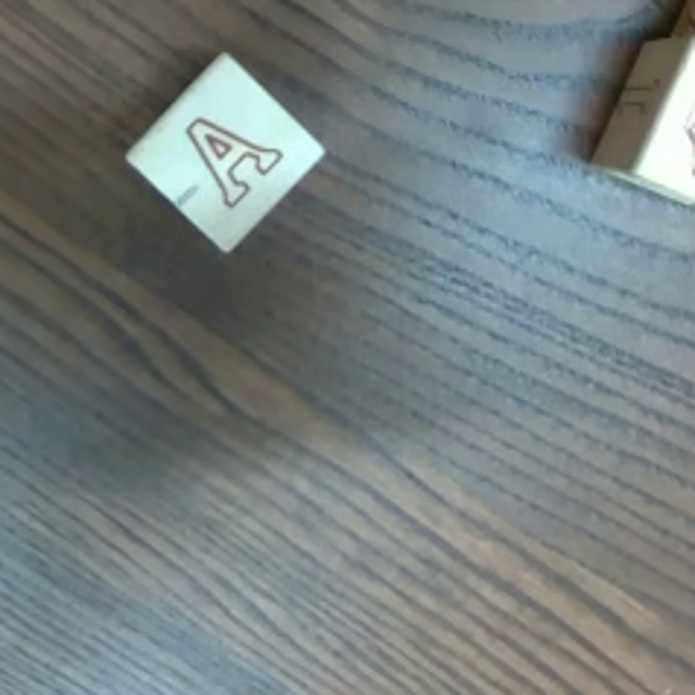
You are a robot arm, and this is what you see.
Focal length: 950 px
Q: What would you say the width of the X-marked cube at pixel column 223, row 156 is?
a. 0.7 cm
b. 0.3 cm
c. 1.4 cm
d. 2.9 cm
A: d
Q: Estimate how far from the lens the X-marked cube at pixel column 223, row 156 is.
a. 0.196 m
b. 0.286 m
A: a
